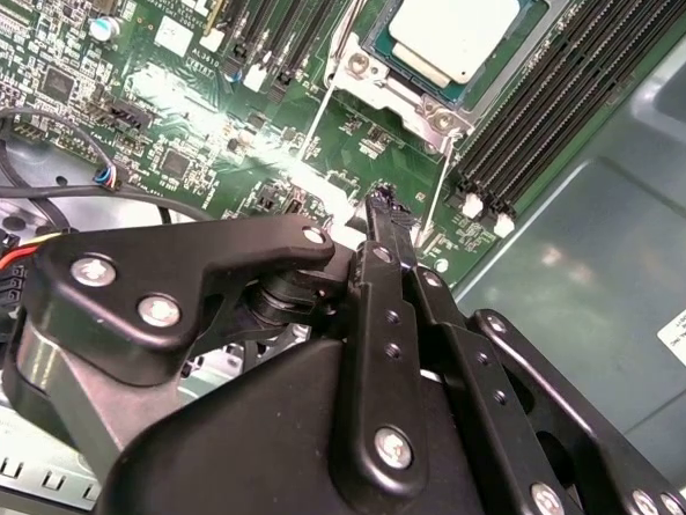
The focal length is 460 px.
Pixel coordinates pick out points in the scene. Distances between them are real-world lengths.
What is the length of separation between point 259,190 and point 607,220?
159 millimetres

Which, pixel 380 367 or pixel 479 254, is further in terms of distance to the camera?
pixel 479 254

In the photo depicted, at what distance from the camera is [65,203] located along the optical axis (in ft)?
0.801

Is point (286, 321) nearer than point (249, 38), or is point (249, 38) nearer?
point (286, 321)

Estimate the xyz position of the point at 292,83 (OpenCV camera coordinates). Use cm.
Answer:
(-2.3, -7.7, 20.2)

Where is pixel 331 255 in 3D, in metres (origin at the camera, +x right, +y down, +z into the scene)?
(-0.003, -0.001, 0.117)

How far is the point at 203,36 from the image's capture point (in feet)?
0.625

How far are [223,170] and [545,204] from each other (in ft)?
0.528

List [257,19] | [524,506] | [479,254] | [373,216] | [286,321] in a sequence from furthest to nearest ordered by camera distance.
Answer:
1. [479,254]
2. [257,19]
3. [373,216]
4. [286,321]
5. [524,506]

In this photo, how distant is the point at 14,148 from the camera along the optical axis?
22.9 centimetres

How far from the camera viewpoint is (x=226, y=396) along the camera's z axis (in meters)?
0.068

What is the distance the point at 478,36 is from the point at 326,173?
0.090 m

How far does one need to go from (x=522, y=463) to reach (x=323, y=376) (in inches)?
1.36

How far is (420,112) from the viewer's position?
0.203 meters

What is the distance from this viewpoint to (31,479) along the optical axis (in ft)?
0.702

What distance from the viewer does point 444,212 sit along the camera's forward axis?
0.778 ft

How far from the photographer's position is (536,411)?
4.13 inches

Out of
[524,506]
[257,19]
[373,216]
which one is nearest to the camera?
[524,506]

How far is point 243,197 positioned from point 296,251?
5.25 inches

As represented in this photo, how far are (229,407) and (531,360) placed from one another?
0.078 m

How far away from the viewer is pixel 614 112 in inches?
8.39

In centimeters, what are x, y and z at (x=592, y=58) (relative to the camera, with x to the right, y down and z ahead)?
(11.0, -8.8, 19.8)
